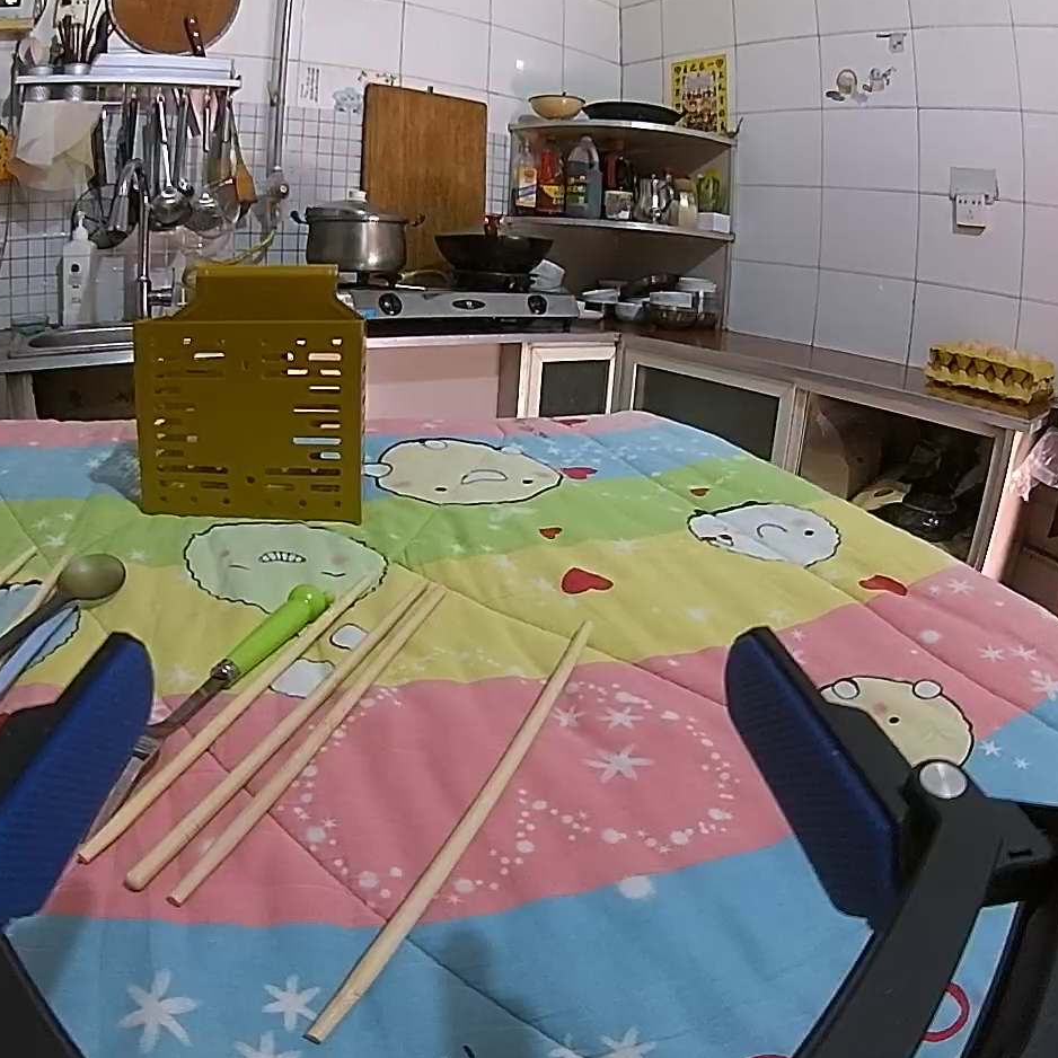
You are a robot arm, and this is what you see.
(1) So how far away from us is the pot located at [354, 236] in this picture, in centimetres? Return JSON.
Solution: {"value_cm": 155.9}
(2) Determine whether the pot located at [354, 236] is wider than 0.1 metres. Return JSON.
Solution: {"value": true}
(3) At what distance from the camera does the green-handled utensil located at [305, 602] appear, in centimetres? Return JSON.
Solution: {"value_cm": 32.3}
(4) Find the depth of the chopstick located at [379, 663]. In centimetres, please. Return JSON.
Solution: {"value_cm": 28.0}
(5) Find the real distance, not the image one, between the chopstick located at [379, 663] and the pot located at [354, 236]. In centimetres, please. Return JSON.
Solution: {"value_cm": 140.0}
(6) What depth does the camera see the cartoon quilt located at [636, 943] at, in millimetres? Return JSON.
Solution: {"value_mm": 142}
